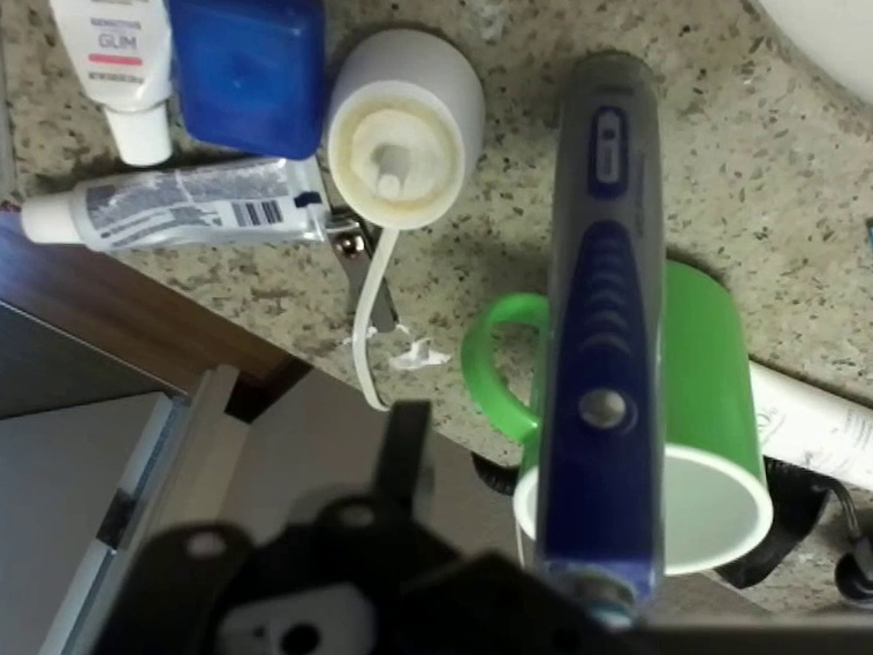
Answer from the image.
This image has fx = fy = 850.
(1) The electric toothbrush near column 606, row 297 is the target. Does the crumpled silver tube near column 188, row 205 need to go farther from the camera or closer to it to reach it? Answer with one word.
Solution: closer
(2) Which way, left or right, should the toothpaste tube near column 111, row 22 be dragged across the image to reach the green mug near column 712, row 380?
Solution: right
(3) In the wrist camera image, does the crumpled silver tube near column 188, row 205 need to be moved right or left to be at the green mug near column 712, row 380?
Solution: right
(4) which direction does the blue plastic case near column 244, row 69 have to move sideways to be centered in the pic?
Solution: right
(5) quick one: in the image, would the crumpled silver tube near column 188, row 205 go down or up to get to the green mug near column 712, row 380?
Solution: down
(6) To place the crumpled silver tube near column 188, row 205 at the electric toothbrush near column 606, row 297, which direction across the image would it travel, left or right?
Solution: right
